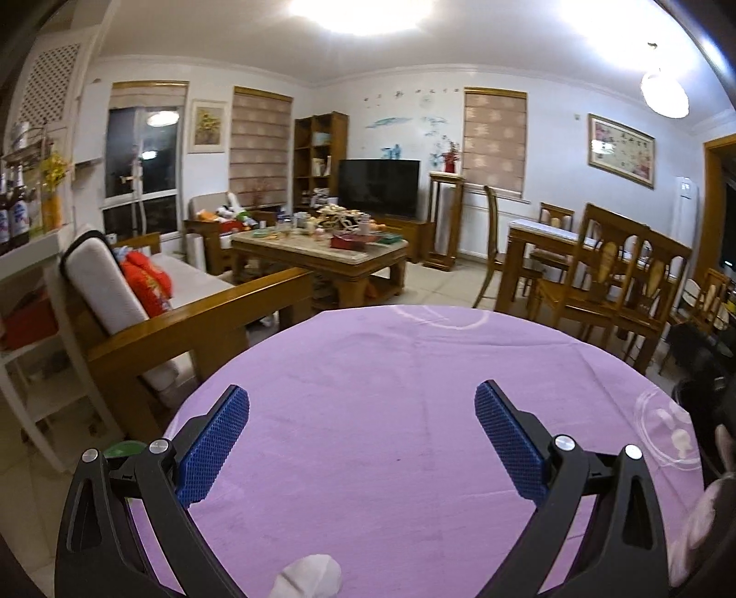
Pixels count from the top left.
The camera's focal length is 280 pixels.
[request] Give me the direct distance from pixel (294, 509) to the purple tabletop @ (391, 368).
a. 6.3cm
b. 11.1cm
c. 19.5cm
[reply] c.
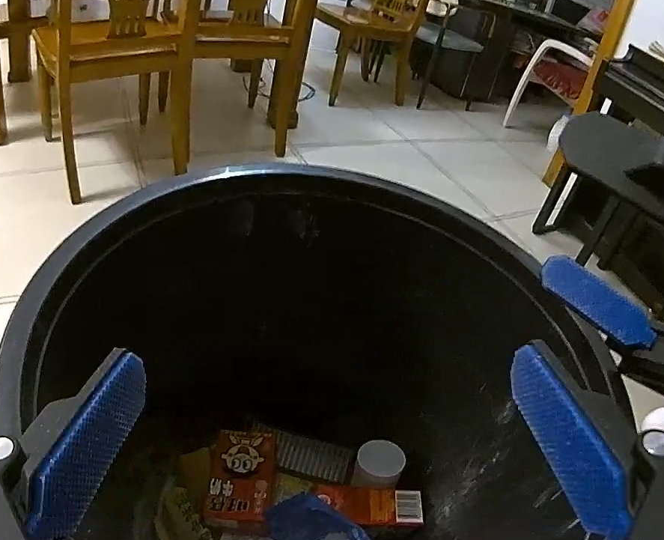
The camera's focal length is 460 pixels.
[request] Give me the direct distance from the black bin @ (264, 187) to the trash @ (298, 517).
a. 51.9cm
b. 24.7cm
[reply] b.
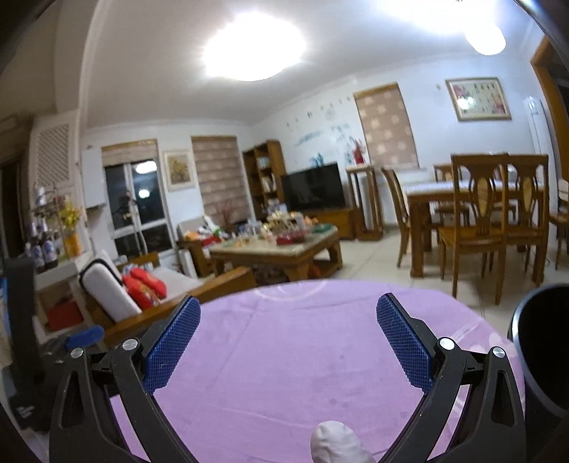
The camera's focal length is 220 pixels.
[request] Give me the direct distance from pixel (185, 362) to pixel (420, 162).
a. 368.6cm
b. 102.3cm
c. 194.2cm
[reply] a.
